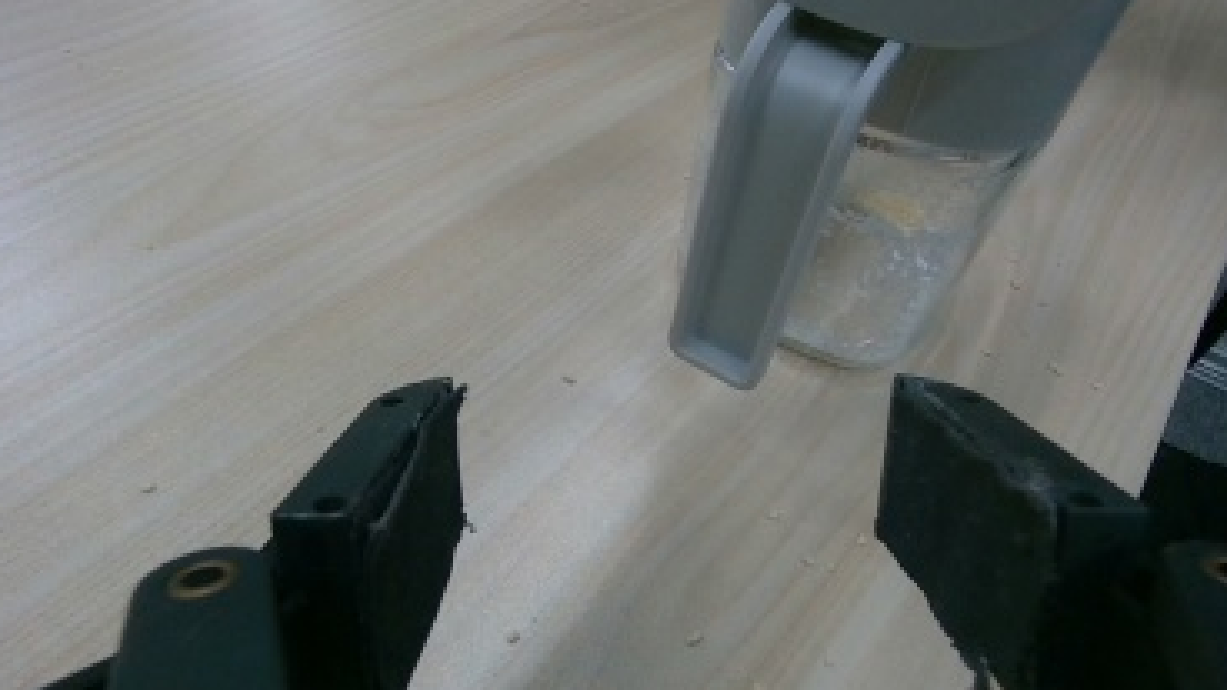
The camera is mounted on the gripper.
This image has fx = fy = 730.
* **approx. length of the grey handle:** 7.0 cm
* **the grey handle breadth:** 2.1 cm
